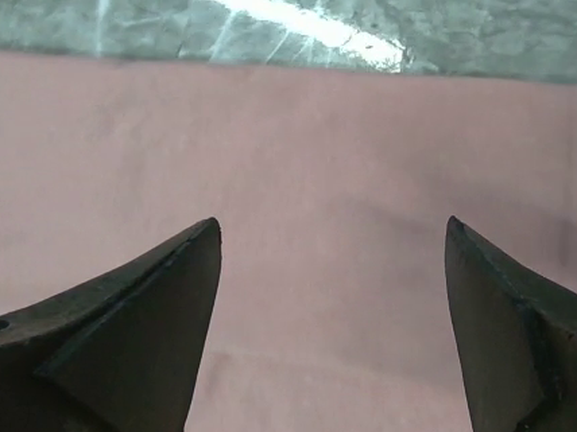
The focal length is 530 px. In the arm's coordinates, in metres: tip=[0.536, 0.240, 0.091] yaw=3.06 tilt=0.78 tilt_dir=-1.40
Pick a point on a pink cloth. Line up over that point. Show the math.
Pink cloth: at (61, 166)
Going straight down, the gripper lands at: (380, 191)
Offset right in the picture ≈ -0.156 m
Offset up in the picture ≈ 0.006 m
Picture right, in the arm's axes = (cos(yaw), sin(yaw)) = (cos(3.06), sin(3.06)) = (-0.997, 0.082)
Picture up, in the arm's axes = (-sin(yaw), cos(yaw)) = (-0.082, -0.997)
Move = offset right × picture right + offset up × picture up = -0.156 × (-0.997, 0.082) + 0.006 × (-0.082, -0.997) = (0.155, -0.019) m
New position = tip + move = (0.536, 0.240) + (0.155, -0.019) = (0.691, 0.221) m
Length of the move = √(0.155² + (-0.019)²) = 0.156 m
Lined up before the move (within 0.02 m)? 0.156 ≥ 0.02, so no
